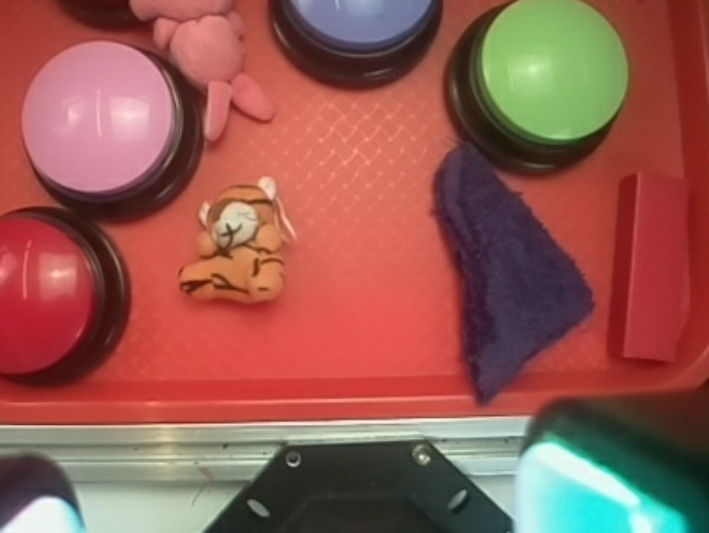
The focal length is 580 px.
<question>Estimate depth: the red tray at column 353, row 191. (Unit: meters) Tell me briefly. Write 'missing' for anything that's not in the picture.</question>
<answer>Roughly 0.293 m from the viewpoint.</answer>
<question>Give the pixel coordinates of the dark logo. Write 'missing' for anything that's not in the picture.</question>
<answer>missing</answer>
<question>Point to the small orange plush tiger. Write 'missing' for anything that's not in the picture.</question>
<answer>column 240, row 246</answer>
